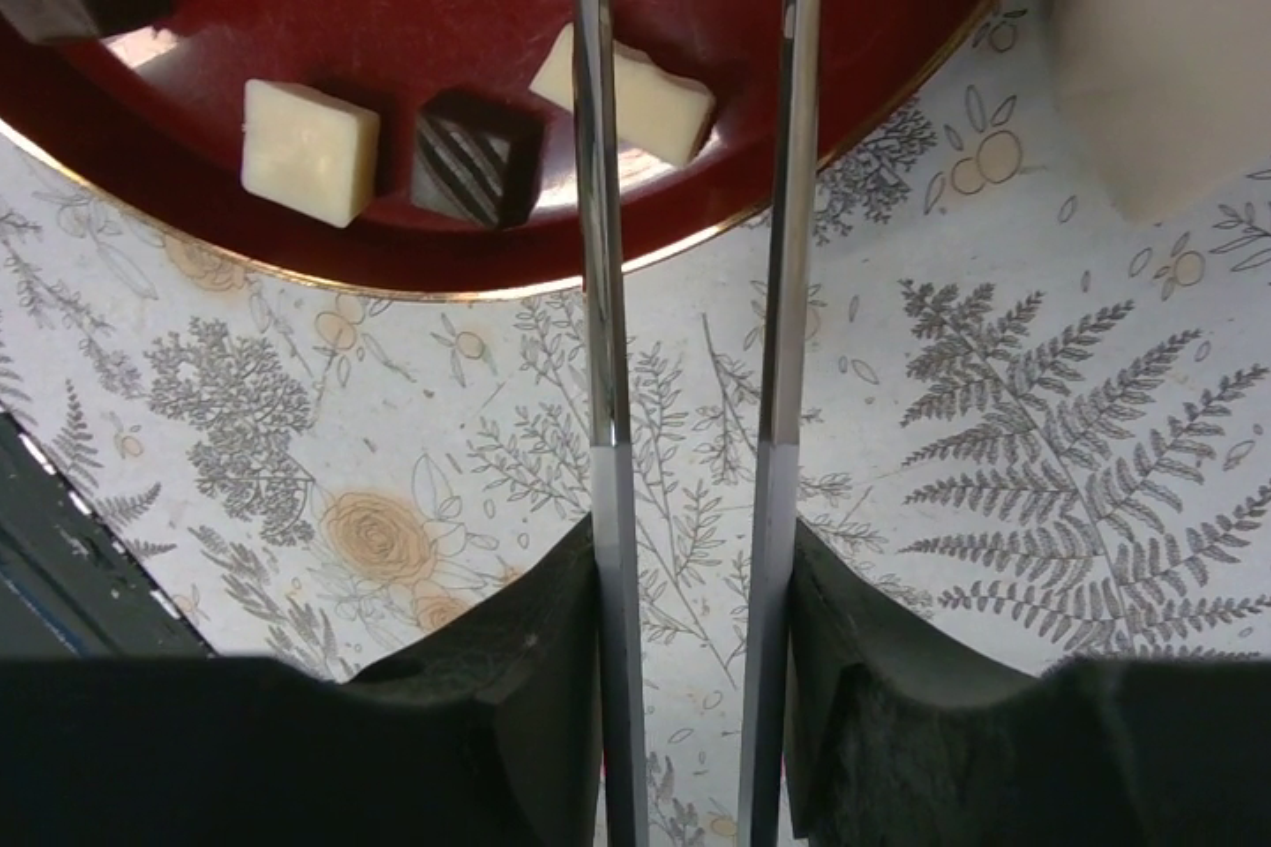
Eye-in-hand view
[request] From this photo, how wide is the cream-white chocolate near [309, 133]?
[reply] about 0.030 metres
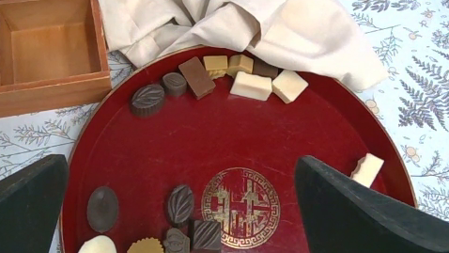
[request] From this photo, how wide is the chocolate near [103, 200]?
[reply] about 0.024 metres
